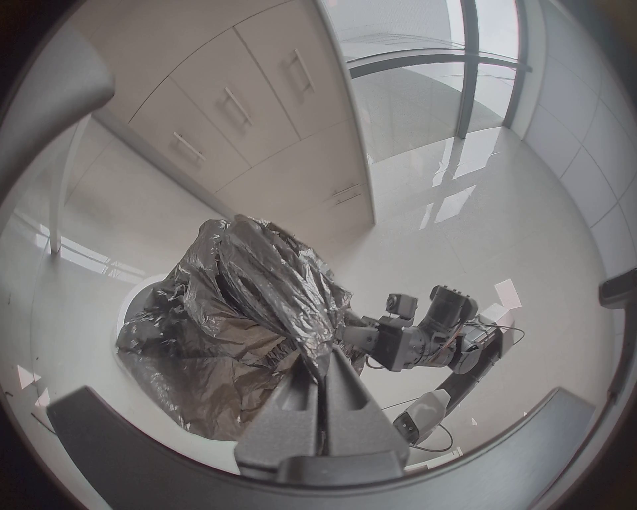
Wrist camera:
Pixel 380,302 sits 102.0 centimetres from the camera.
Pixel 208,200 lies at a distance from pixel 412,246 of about 123.9 centimetres.
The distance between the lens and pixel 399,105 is 87.4 centimetres.
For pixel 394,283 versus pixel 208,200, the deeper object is pixel 394,283.
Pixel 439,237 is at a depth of 101.6 centimetres.
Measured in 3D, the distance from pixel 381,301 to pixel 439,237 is 59.2 centimetres.
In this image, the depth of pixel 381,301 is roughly 102.0 centimetres.
